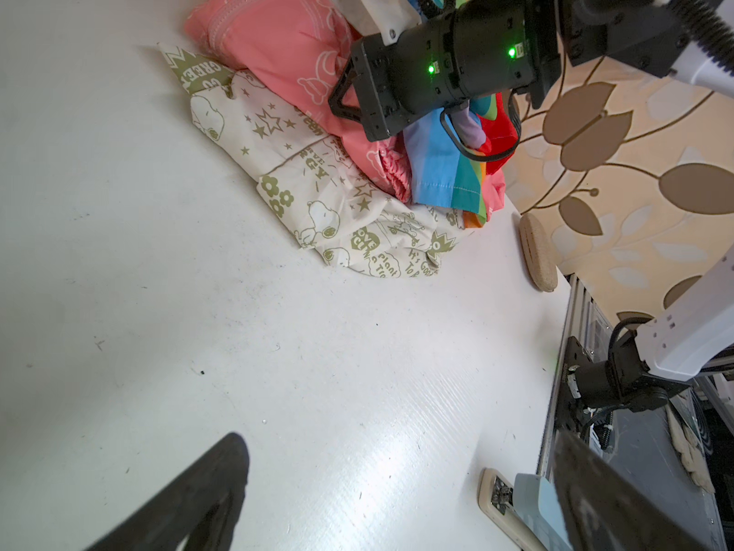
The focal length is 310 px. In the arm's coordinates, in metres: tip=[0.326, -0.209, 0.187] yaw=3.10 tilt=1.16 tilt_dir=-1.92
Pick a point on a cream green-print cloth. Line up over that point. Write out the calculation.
Cream green-print cloth: pixel (325, 205)
Spot straight below the gripper: (252, 479)
Error right in the image ≈ 0.001 m
Error up in the image ≈ 0.202 m
Image right, in the arm's axes = (cos(yaw), sin(yaw)) = (cos(3.10), sin(3.10)) = (-0.999, 0.042)
Image up, in the arm's axes = (-sin(yaw), cos(yaw)) = (-0.042, -0.999)
Move = error right × image right + error up × image up = 0.001 × (-0.999, 0.042) + 0.202 × (-0.042, -0.999) = (-0.009, -0.202) m
New position = tip + move = (0.326, -0.209) + (-0.009, -0.202) = (0.317, -0.411) m
Length of the move = √((-0.009)² + (-0.202)²) = 0.202 m
Already lined up (within 0.02 m)? 0.202 ≥ 0.02, so no
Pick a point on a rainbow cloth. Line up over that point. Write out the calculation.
Rainbow cloth: pixel (443, 162)
Spot straight below the gripper: (252, 479)
Error right in the image ≈ 0.106 m
Error up in the image ≈ 0.282 m
Image right, in the arm's axes = (cos(yaw), sin(yaw)) = (cos(3.10), sin(3.10)) = (-0.999, 0.042)
Image up, in the arm's axes = (-sin(yaw), cos(yaw)) = (-0.042, -0.999)
Move = error right × image right + error up × image up = 0.106 × (-0.999, 0.042) + 0.282 × (-0.042, -0.999) = (-0.118, -0.277) m
New position = tip + move = (0.326, -0.209) + (-0.118, -0.277) = (0.208, -0.486) m
Length of the move = √((-0.118)² + (-0.277)²) = 0.301 m
Already lined up (within 0.02 m)? 0.301 ≥ 0.02, so no
